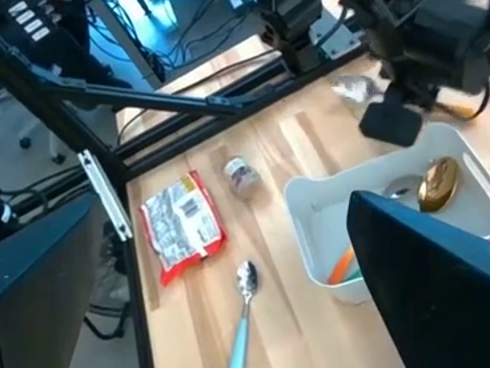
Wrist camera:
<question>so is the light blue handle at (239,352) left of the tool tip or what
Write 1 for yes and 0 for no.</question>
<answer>0</answer>
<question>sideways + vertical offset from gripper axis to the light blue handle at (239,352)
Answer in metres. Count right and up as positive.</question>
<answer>[0.042, -0.341]</answer>
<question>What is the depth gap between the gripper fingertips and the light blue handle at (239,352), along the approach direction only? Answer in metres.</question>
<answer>0.278</answer>
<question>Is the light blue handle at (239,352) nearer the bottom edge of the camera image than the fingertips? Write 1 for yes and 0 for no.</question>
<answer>1</answer>
